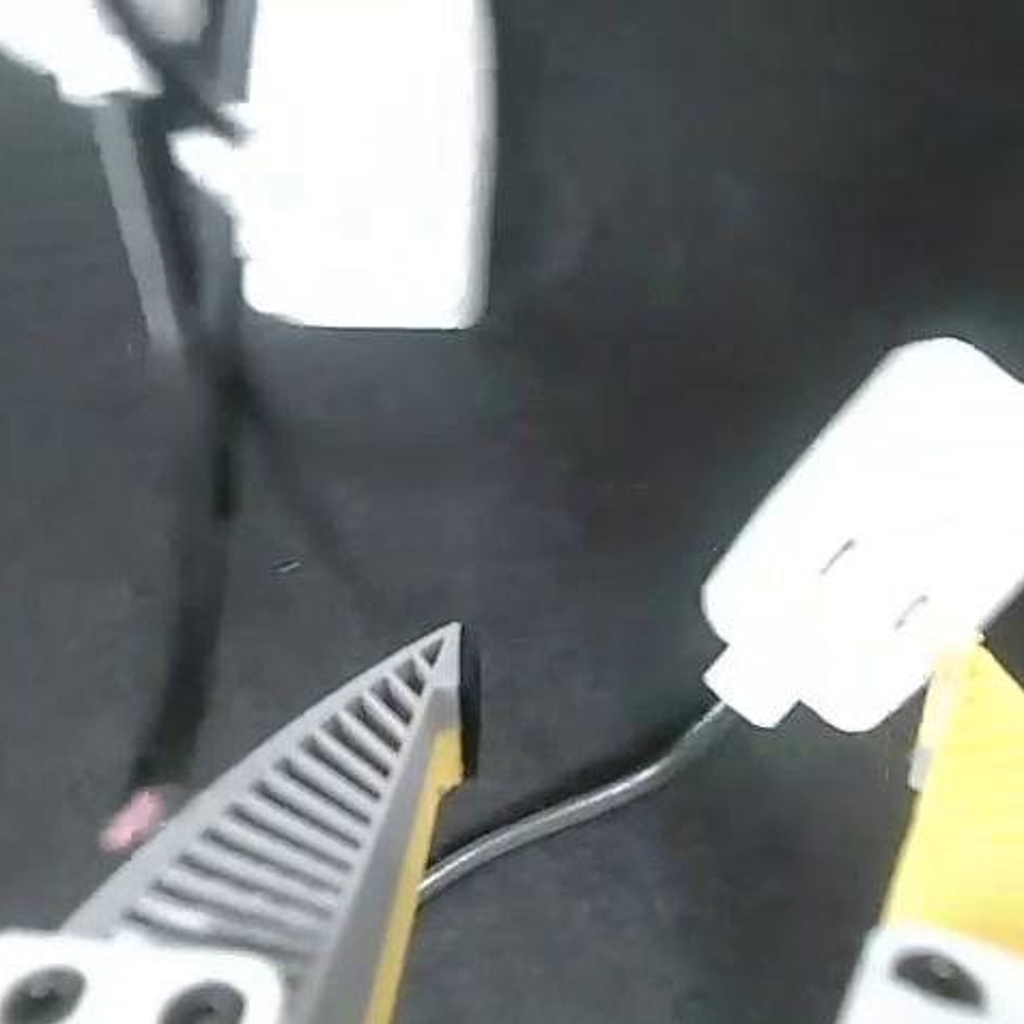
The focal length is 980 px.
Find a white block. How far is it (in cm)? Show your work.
Position in the image: (908, 566)
Endpoints: (855, 396), (997, 614)
Size in pixels = sqrt((997 - 855)**2 + (614 - 396)**2) = 260 px
Physical size ~ 3.4 cm
Depth = focal length * physical size / size in pixels = 980 * 3.4 / 260 = 12.8 cm
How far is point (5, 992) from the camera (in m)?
0.069
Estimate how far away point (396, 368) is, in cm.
15.5
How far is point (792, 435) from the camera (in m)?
0.147
